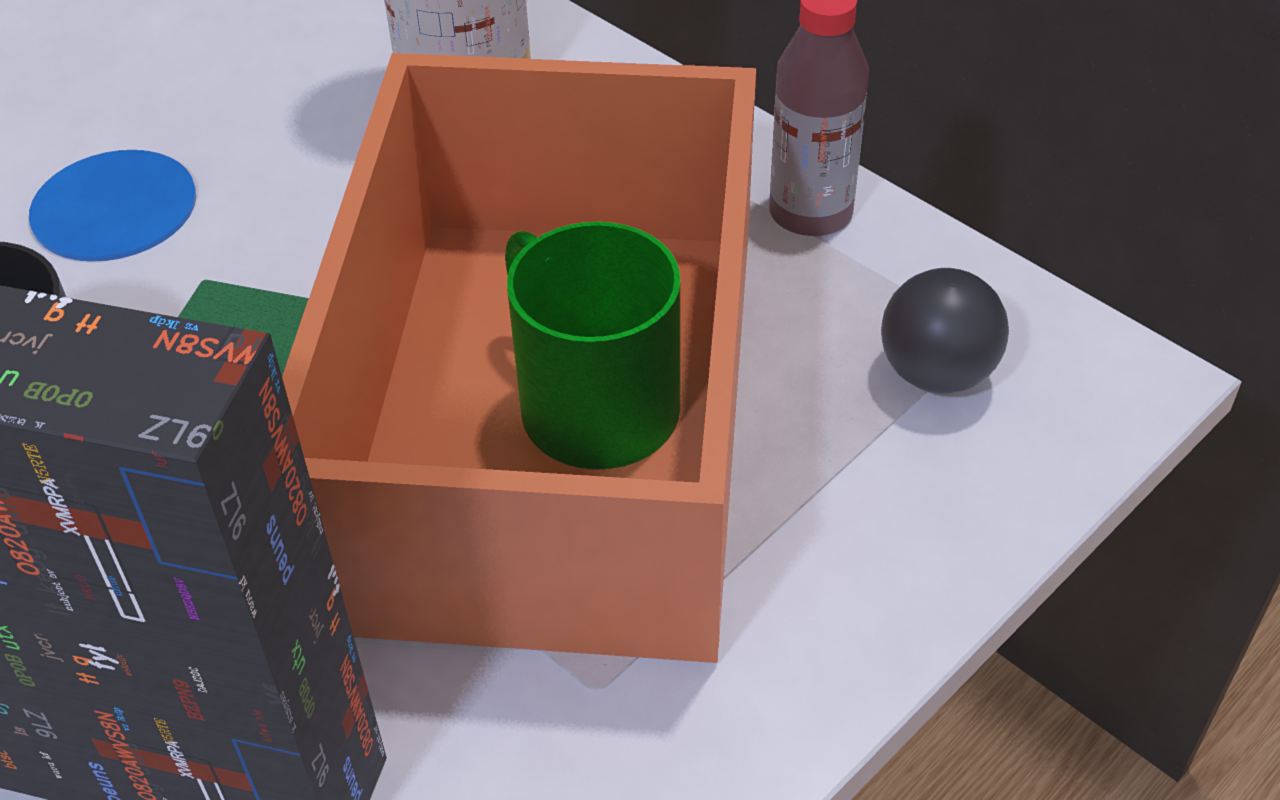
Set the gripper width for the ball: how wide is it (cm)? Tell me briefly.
Approximately 6.5 cm.
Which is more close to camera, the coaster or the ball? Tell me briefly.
The ball, it seems.
